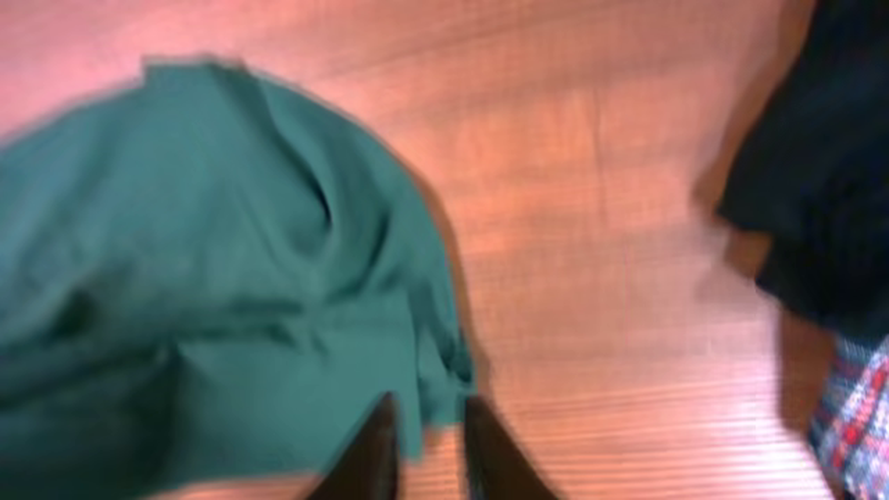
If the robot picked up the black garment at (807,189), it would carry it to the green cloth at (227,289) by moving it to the left in the frame.
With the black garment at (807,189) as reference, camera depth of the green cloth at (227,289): farther.
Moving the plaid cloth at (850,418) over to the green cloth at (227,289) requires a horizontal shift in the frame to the left.
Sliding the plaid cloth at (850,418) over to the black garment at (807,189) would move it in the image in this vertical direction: up.
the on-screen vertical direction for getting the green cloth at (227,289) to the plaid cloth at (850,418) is down
